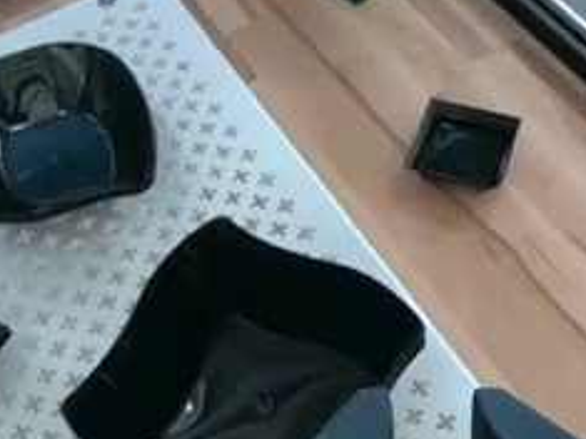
Query: am i right that the point at <235, 108> is further from camera than the point at <412, 412>
Yes or no?
Result: Yes.
Query: am i right that the point at <297, 63> is further from camera than the point at <118, 310>
Yes or no?
Result: Yes.
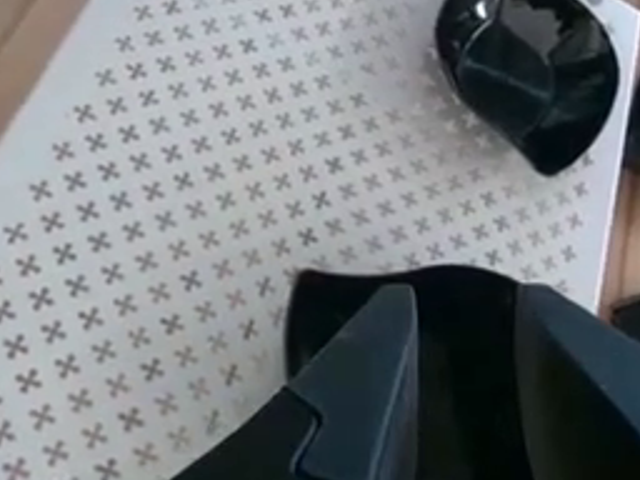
Query: am i right that the point at <333, 386> is further from camera than the point at <103, 71>
Yes or no?
Result: No.
Query: am i right that the point at <131, 361> is further from camera than the point at <53, 38>
Yes or no?
Result: No.
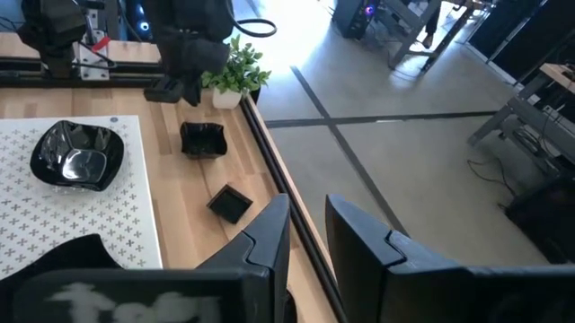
Query: am i right that the point at <410, 139> is further from camera than the point at <224, 102>
Yes or no?
Result: Yes.
Query: am i right that the point at <305, 257> is further from camera than the point at <541, 30>
Yes or no?
Result: No.
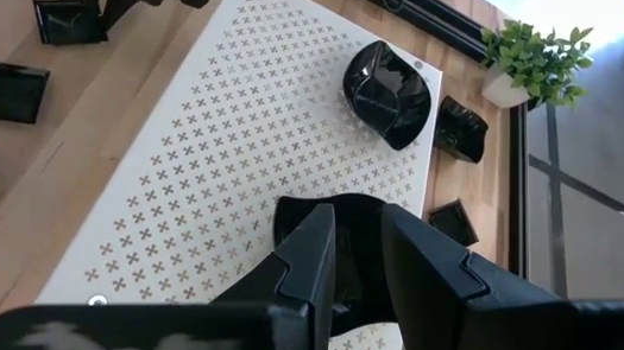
Query: am i right that the point at <547, 147> is further from camera than the point at <69, 87>
Yes or no?
Result: Yes.
Query: am i right that the point at <237, 166> is further from camera than the point at <561, 148>
Yes or no?
Result: No.
